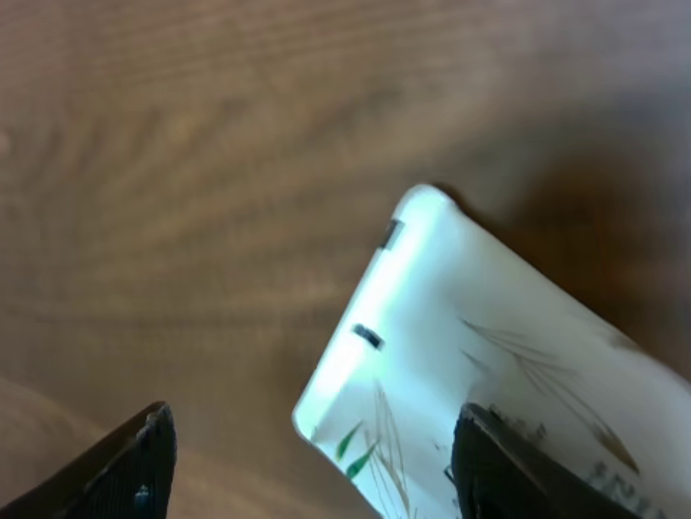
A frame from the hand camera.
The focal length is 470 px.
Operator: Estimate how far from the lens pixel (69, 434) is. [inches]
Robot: 7.8 inches
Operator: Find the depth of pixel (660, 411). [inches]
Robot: 3.6 inches
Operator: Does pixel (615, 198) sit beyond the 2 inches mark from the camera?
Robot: yes
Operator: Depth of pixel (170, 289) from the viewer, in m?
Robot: 0.157 meters
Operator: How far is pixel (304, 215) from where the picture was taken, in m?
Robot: 0.129 meters
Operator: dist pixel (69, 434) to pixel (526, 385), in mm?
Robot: 194 millimeters
